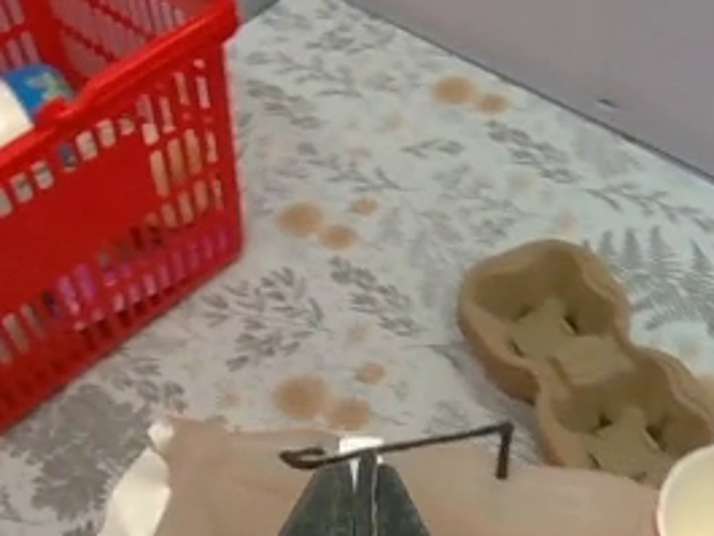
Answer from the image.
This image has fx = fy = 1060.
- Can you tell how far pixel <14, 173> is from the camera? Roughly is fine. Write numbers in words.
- twenty-five inches
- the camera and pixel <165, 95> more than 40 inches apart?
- no
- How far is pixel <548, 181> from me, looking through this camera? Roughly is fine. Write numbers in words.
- thirty-five inches
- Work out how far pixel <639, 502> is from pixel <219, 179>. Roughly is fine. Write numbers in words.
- nineteen inches
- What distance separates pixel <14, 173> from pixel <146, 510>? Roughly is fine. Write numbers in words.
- eleven inches
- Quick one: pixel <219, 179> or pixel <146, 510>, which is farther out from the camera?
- pixel <219, 179>
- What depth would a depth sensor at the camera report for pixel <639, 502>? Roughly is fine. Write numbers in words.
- sixteen inches
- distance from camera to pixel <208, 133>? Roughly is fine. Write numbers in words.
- thirty inches
